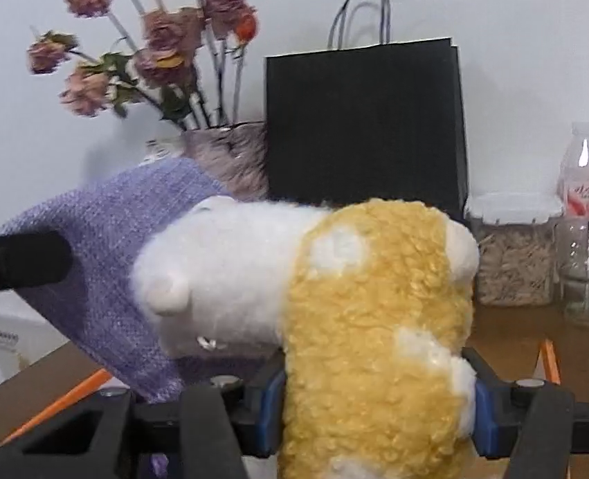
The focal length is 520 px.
The jar at (515, 248) is at a depth of 57 cm.
The picture puts the surface at (364, 98) at a depth of 60 cm.
The estimated depth of the cloth at (121, 255) from the camera is 19 cm.
From the camera's viewpoint, the closer of the red box at (550, 356) and the surface at (480, 136) is the red box at (550, 356).
Measured from the camera, the farther of the surface at (336, 414) and the surface at (527, 68) is the surface at (527, 68).
The distance between the lens and the surface at (436, 97) is 56 cm.
